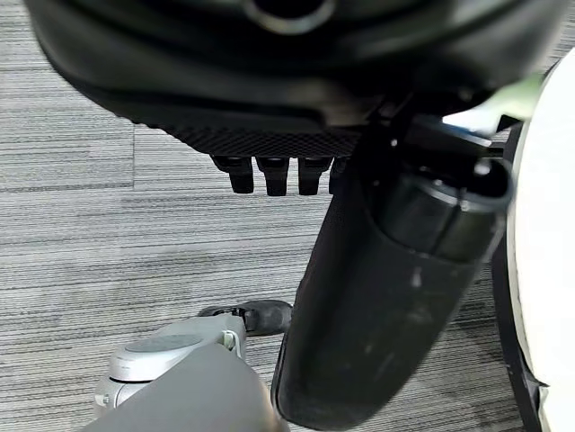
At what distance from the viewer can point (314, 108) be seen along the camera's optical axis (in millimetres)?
52

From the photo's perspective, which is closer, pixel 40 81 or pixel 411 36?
pixel 411 36

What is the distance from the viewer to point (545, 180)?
0.28 m

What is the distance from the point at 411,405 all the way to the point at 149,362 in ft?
1.83

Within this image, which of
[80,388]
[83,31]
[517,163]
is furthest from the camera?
[80,388]

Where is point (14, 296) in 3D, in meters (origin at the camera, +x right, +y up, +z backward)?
(-0.545, -0.128, -0.513)

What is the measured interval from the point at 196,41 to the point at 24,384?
739 millimetres

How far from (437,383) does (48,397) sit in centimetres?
75.9

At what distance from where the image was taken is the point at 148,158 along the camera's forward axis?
591 millimetres

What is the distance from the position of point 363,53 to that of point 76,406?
0.71 metres

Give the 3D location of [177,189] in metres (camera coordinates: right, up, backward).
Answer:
(-0.265, 0.084, -0.586)

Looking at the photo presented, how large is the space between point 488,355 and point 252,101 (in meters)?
0.77

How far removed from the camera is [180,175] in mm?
593

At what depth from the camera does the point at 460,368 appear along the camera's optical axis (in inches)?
23.53

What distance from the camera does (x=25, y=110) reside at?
0.58 m

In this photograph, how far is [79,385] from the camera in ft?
1.65

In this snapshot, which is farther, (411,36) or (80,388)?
(80,388)

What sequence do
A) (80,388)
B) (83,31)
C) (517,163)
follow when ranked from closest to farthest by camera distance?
(83,31)
(517,163)
(80,388)

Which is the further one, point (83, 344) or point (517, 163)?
point (83, 344)

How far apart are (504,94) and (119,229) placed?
64.9cm

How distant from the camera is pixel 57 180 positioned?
559 millimetres

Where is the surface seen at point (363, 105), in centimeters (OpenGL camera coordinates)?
(1.2, 2.3, -5.2)

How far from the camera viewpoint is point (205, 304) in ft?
1.79
